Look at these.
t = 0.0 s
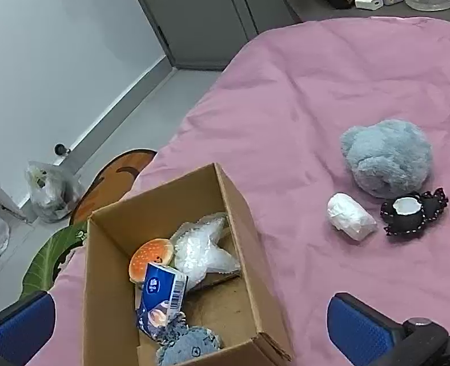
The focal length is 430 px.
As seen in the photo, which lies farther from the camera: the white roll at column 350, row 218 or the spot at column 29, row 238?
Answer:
the spot at column 29, row 238
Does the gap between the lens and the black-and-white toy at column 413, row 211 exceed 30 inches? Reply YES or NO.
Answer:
NO
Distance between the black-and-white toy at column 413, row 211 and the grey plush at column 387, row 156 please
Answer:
2.2 inches
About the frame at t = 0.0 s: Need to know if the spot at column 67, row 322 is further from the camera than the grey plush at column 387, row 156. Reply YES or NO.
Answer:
YES
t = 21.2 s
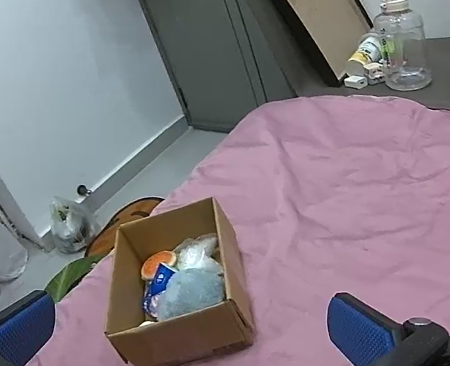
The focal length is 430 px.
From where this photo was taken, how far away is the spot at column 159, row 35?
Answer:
70.0 inches
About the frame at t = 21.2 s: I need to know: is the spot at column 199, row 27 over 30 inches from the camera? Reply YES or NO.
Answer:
YES
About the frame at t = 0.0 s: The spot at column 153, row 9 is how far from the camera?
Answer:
63.3 inches
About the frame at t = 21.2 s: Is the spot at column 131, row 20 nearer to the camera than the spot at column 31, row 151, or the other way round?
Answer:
the spot at column 31, row 151
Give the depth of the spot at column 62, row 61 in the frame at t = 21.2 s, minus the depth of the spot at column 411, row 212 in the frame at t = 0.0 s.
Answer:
43.6 inches
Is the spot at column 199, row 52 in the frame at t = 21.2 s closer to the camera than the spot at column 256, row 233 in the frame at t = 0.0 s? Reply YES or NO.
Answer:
NO
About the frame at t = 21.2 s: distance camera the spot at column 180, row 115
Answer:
78.2 inches
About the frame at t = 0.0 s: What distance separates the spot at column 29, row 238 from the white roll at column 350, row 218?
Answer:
48.4 inches
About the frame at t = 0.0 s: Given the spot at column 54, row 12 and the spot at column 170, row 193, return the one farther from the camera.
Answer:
the spot at column 54, row 12
